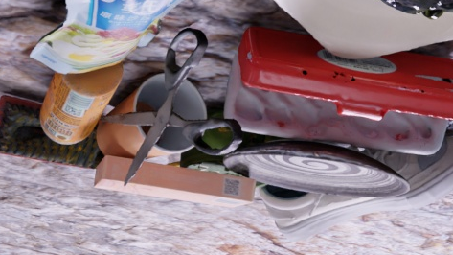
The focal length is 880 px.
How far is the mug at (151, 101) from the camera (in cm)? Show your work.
Edge pixels: (111, 111), (206, 111)
True span: about 9.6 cm
Span in pixels = 206 - 111 = 95 px
Distance from the camera = focal length * true span / span in pixels = 880 * 9.6 / 95 = 88.9 cm
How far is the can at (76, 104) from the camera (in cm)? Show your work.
Edge pixels: (107, 67), (68, 144)
True span: about 8.3 cm
Span in pixels = sqrt((107 - 68)^2 + (144 - 67)^2) = 86 px
Distance from the camera = focal length * true span / span in pixels = 880 * 8.3 / 86 = 84.9 cm
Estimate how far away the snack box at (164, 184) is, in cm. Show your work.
Edge pixels: (95, 170), (254, 193)
True span: about 16.7 cm
Span in pixels = sqrt((254 - 95)^2 + (193 - 170)^2) = 161 px
Distance from the camera = focal length * true span / span in pixels = 880 * 16.7 / 161 = 91.3 cm
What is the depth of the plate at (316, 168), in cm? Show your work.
Edge pixels: (223, 160), (408, 182)
True span: about 17.9 cm
Span in pixels = sqrt((408 - 223)^2 + (182 - 160)^2) = 186 px
Distance from the camera = focal length * true span / span in pixels = 880 * 17.9 / 186 = 84.7 cm
